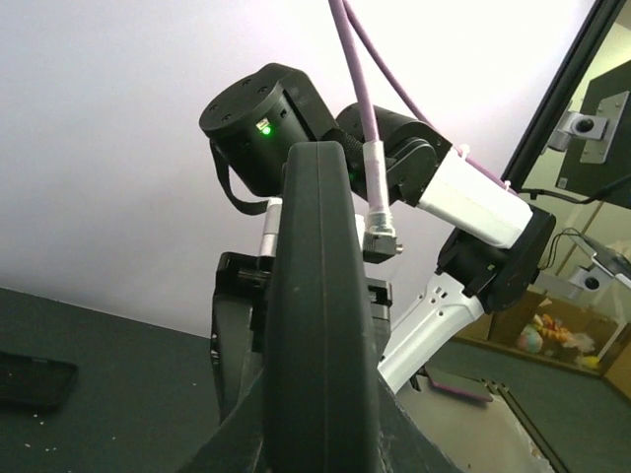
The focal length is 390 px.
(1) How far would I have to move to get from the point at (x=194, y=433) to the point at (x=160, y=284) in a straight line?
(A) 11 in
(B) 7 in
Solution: (A) 11 in
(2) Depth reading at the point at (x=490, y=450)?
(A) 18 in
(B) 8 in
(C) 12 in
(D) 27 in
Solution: (D) 27 in
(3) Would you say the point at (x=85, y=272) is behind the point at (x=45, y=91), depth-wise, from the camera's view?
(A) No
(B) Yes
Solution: (B) Yes
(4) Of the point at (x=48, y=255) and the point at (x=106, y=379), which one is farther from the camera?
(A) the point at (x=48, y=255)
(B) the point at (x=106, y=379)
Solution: (A) the point at (x=48, y=255)
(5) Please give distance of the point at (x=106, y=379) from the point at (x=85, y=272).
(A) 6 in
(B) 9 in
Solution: (B) 9 in
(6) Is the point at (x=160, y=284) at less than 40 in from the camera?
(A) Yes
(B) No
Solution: (A) Yes
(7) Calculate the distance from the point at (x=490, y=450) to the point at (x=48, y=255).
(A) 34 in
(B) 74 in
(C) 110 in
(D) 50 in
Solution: (A) 34 in
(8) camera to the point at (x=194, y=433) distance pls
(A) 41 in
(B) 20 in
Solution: (B) 20 in
